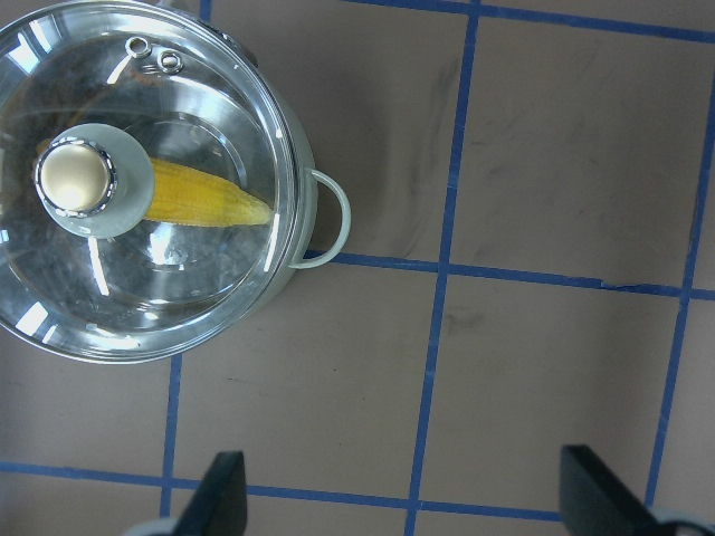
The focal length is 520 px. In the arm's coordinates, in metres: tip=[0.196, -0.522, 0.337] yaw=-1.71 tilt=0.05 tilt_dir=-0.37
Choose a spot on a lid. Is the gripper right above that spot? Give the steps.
Lid: at (201, 257)
Where the gripper would land: (370, 313)
Gap right in the image ≈ -0.142 m
Gap up in the image ≈ 0.058 m
Image right, in the arm's axes = (cos(yaw), sin(yaw)) = (cos(-1.71), sin(-1.71)) = (-0.139, -0.990)
Image up, in the arm's axes = (-sin(yaw), cos(yaw)) = (0.990, -0.139)
Move = gap right × image right + gap up × image up = -0.142 × (-0.139, -0.990) + 0.058 × (0.990, -0.139) = (0.077, 0.133) m
New position = tip + move = (0.196, -0.522) + (0.077, 0.133) = (0.273, -0.389) m
Distance to move = √(0.077² + 0.133²) = 0.154 m
Lined up (within 0.02 m)? 0.154 ≥ 0.02, so no
